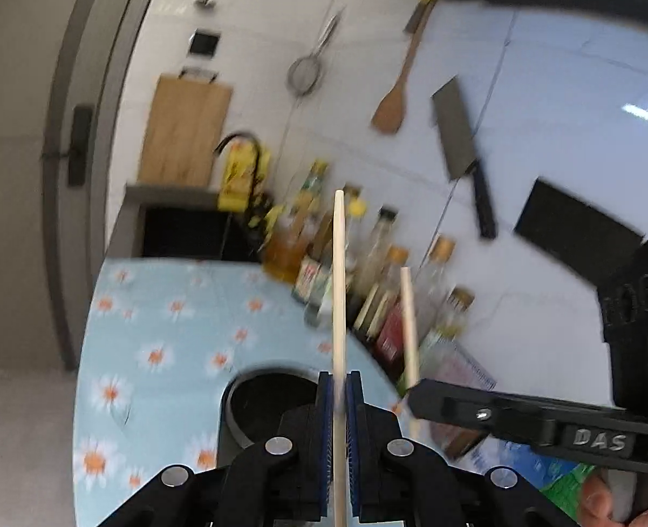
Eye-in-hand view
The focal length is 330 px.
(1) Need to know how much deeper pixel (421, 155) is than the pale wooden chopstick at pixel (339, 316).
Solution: About 42.7 centimetres
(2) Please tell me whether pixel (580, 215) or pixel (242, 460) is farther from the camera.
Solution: Pixel (580, 215)
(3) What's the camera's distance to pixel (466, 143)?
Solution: About 46.8 centimetres
